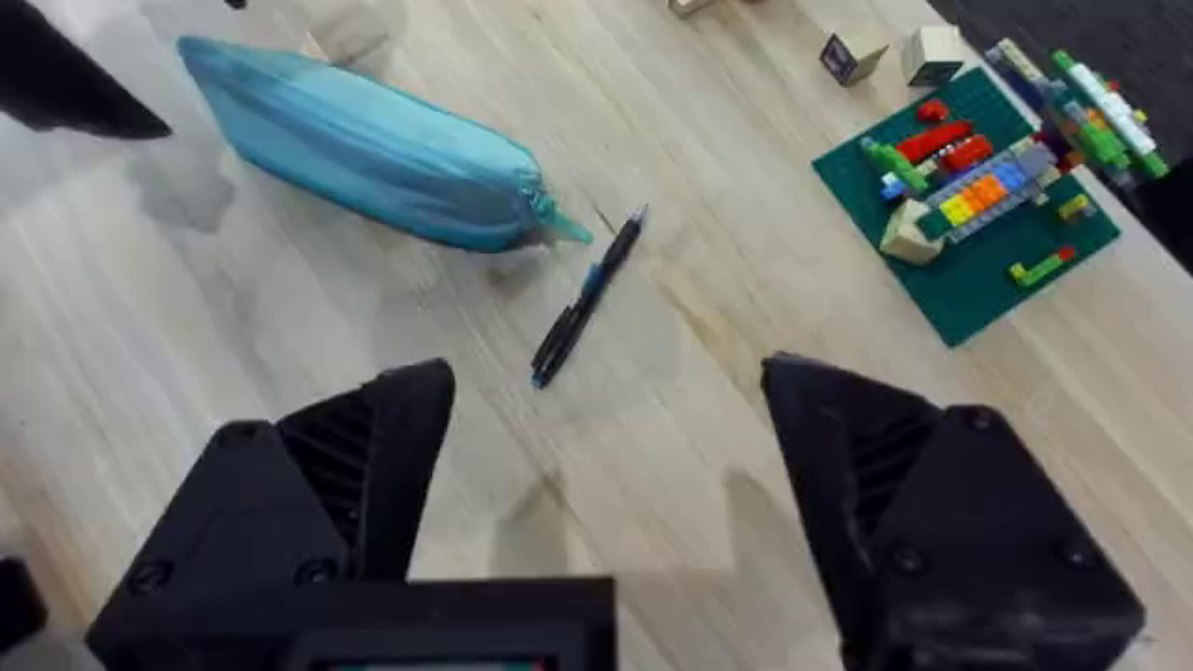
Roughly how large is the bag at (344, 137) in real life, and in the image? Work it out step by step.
Physical size ≈ 27.2 cm
Edge pixels: (187, 72), (592, 240)
Size in pixels = √((592 - 187)² + (240 - 72)²) = 438 px
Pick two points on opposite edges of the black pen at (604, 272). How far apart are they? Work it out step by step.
Physical size ≈ 14.2 cm
Edge pixels: (534, 381), (646, 210)
Size in pixels = √((646 - 534)² + (381 - 210)²) = 204 px
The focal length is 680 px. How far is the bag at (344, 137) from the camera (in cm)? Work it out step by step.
Distance = focal length × physical size / size in pixels = 680 × 27.2 / 438 = 42.2 cm
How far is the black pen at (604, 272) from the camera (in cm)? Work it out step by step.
Distance = focal length × physical size / size in pixels = 680 × 14.2 / 204 = 47.3 cm
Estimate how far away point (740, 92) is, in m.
0.503
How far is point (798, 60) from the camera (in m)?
0.512
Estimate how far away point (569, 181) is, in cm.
47.8
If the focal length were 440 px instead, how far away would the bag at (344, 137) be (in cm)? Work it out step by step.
Distance = focal length × physical size / size in pixels = 440 × 27.2 / 438 = 27.3 cm
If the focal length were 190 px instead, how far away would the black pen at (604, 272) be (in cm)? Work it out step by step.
Distance = focal length × physical size / size in pixels = 190 × 14.2 / 204 = 13.2 cm
